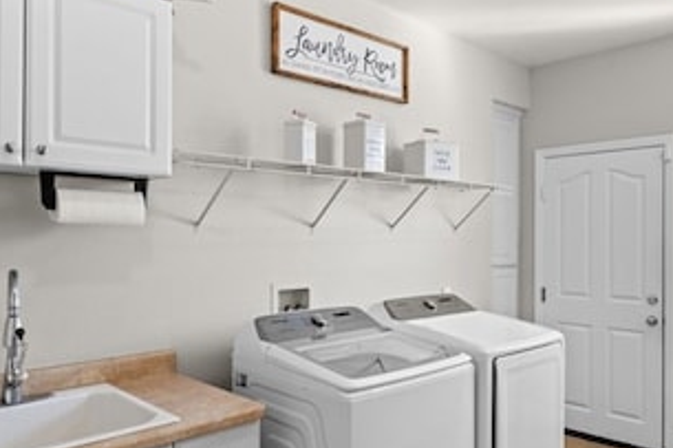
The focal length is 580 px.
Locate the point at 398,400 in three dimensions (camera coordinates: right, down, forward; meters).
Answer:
(0.20, 0.57, 1.82)

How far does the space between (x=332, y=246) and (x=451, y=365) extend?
0.93 meters

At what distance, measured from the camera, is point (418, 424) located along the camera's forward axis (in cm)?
189

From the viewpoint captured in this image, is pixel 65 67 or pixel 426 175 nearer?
pixel 65 67

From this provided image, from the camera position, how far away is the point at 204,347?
7.49ft

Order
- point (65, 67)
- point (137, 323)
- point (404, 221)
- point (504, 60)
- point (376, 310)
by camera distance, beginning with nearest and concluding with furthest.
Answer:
point (65, 67)
point (137, 323)
point (376, 310)
point (404, 221)
point (504, 60)

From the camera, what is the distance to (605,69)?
146 inches

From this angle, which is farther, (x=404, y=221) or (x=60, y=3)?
(x=404, y=221)

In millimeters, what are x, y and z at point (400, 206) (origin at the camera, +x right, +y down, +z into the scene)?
(349, -90, 3112)

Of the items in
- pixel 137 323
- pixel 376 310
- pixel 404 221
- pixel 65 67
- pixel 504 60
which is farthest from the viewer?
pixel 504 60

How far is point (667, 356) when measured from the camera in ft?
11.0

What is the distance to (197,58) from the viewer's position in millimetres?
2294

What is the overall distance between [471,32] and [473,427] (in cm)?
231

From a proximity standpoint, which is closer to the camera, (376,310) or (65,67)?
(65,67)

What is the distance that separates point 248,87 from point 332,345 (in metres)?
1.13

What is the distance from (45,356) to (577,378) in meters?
3.21

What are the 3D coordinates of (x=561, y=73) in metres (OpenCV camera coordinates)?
(1.54, -1.02, 3.93)

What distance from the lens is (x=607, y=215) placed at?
3.65m

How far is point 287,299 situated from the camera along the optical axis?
2.56m

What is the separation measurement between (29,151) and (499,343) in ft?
5.92

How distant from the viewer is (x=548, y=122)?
3.99 m

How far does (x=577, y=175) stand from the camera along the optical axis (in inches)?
150

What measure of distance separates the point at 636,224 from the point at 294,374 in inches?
103
